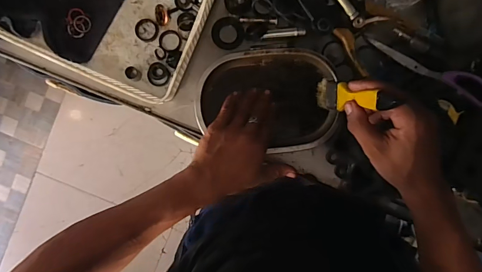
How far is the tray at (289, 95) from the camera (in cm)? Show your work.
Edges: (194, 111), (337, 112)
Physical span: about 22.5 cm
Span in pixels = sqrt((337 - 194)^2 + (112 - 111)^2) = 143 px
Focal length: about 350 px
Depth = focal length * physical span / span in pixels = 350 * 22.5 / 143 = 55.1 cm
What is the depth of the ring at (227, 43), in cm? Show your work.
Edges: (227, 16), (227, 50)
Physical span: about 5.3 cm
Span in pixels = 50 - 16 = 34 px
Depth = focal length * physical span / span in pixels = 350 * 5.3 / 34 = 54.6 cm
